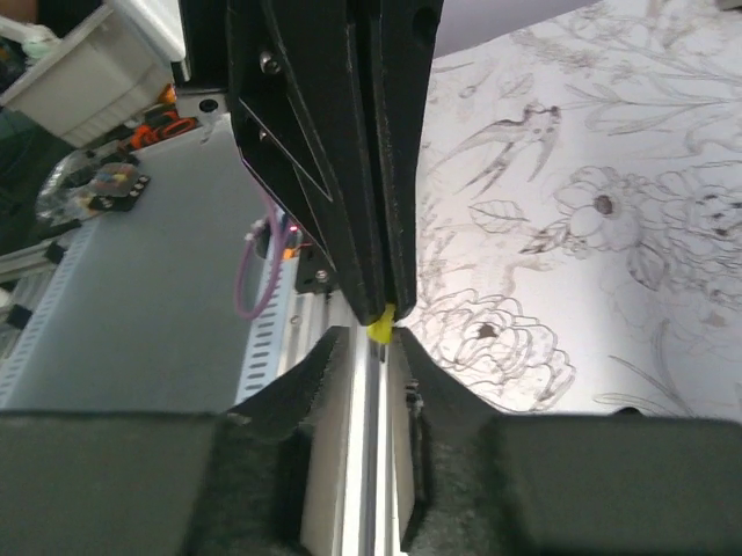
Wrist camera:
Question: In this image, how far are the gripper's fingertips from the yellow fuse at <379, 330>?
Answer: 1.0 cm.

